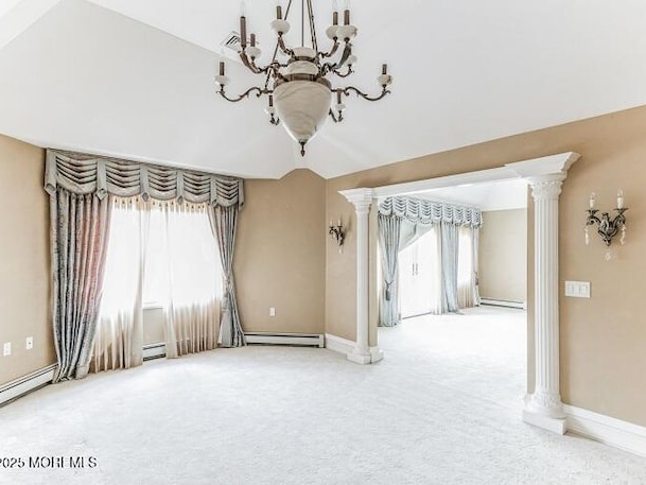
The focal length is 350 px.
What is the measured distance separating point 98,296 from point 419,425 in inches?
148

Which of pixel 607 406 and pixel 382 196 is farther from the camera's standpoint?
pixel 382 196

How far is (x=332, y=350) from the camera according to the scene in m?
5.10

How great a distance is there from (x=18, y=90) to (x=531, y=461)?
4.99 metres

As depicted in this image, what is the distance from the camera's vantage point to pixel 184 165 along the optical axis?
14.9 feet

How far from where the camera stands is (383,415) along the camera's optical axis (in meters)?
3.16

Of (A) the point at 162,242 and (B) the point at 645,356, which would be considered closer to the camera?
(B) the point at 645,356

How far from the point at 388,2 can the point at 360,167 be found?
2.38m

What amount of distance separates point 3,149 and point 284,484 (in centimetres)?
389

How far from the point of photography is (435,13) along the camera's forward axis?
2.51m

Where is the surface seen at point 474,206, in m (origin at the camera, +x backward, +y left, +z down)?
(-9.05, -3.90, -0.93)

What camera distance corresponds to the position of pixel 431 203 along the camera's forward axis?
7852mm

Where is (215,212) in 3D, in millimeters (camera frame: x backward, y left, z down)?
(-5120, 1573, -435)

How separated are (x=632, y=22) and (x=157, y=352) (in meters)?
5.64

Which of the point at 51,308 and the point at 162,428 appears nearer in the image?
the point at 162,428

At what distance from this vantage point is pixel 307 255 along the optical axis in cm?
535

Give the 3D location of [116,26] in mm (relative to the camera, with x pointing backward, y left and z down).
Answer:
(-2751, 1634, -1708)

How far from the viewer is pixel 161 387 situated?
372cm

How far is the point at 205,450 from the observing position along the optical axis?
8.55ft

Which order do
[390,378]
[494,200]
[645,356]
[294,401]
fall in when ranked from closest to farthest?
1. [645,356]
2. [294,401]
3. [390,378]
4. [494,200]

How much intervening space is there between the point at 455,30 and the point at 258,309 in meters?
4.29

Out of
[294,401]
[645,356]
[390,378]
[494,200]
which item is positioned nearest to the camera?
[645,356]

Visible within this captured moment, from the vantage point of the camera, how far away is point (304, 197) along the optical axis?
5.37 metres
